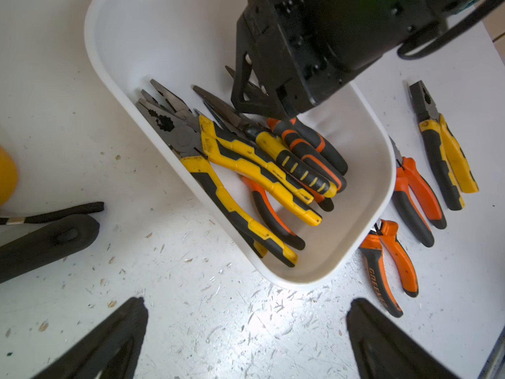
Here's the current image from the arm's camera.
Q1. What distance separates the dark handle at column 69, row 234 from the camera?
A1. about 16.0 centimetres

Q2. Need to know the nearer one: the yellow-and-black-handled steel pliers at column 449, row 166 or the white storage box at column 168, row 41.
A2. the white storage box

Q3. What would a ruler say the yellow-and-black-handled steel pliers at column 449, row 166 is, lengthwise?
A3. about 16.2 centimetres

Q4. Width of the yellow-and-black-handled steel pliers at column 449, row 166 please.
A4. about 4.3 centimetres

